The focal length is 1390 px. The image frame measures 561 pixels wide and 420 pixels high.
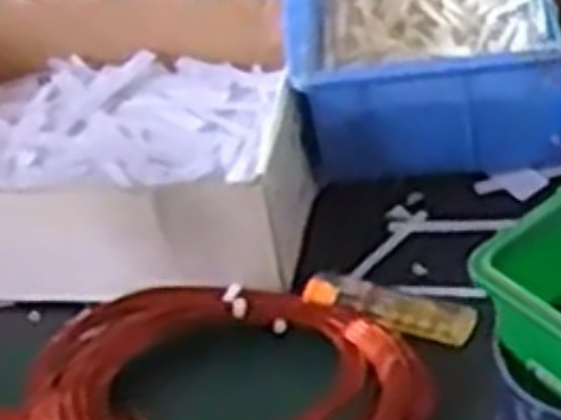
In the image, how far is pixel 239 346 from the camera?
0.697 metres

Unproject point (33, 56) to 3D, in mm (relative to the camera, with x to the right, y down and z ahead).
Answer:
(-144, -90, 852)

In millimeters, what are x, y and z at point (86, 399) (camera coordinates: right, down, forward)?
(-92, 92, 686)

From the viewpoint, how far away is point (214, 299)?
0.709 meters

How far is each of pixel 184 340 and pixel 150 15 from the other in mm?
230

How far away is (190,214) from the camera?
698mm

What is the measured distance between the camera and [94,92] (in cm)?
82.1

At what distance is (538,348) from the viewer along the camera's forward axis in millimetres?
561

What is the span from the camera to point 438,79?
2.364 feet

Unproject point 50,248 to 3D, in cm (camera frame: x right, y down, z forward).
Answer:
(-11.6, 2.0, 73.4)

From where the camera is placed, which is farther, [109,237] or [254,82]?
[254,82]

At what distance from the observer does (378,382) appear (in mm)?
637

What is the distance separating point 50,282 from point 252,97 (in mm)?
158

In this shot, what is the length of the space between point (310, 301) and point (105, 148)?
0.156m

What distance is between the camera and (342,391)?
0.651 meters

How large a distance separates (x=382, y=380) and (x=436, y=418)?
3.3 centimetres

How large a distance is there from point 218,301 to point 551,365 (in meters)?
0.205

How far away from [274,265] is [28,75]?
0.222m

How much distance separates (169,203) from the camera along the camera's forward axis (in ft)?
2.275
